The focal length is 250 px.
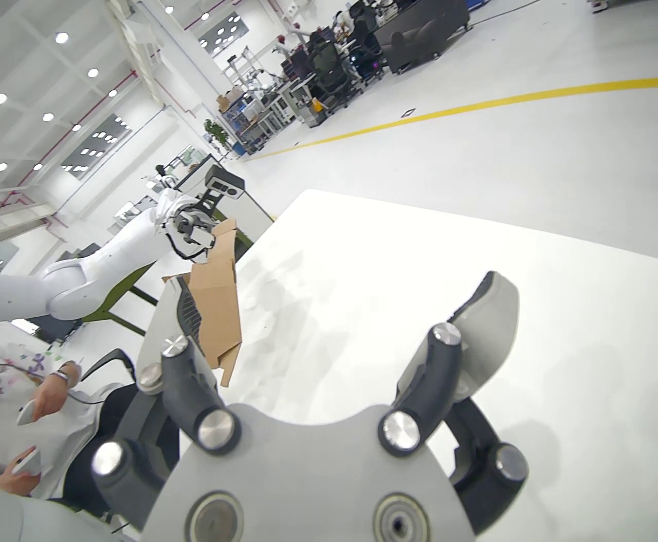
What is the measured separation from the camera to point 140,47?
3.490 metres

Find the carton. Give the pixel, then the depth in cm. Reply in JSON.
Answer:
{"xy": [218, 292], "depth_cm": 34.5}

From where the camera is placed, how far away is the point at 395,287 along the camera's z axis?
1.132ft

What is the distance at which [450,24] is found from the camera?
2.397m

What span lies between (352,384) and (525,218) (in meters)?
1.059

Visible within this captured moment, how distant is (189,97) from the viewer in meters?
4.382

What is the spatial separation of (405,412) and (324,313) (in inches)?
13.66

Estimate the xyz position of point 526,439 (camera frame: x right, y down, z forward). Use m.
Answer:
(0.155, 0.144, 0.173)

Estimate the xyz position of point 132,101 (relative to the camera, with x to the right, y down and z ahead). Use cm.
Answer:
(-378.8, -298.6, 441.4)

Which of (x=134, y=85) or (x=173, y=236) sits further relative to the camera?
(x=134, y=85)

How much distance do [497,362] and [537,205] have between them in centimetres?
121.6

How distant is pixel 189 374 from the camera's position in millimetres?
68

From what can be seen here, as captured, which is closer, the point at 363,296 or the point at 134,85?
the point at 363,296

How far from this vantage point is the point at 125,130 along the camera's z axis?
4444 millimetres

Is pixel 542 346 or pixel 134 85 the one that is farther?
pixel 134 85

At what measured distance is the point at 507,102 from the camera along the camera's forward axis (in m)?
1.489

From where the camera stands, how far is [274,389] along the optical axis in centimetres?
36.4

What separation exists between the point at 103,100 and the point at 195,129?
5.940ft
